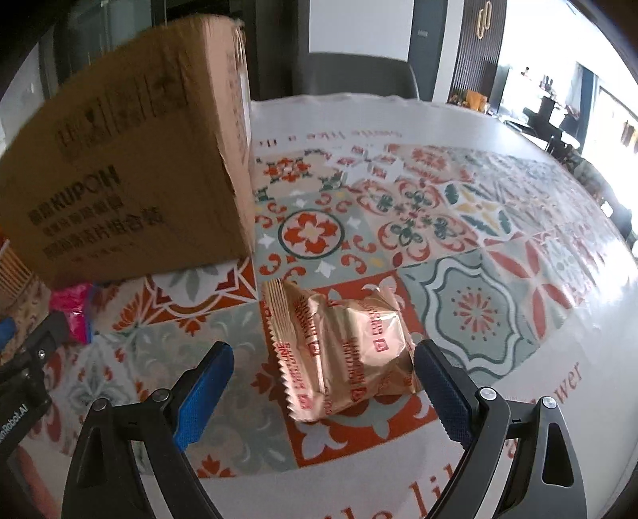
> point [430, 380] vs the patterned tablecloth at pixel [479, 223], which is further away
The patterned tablecloth at pixel [479, 223].
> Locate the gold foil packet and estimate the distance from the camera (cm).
[346, 344], 10.1 cm
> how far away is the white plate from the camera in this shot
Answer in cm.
No white plate in this image.
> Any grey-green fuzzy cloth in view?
No.
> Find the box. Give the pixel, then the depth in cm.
[131, 180], 9.0 cm
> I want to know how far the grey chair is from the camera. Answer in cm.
48.9 cm.
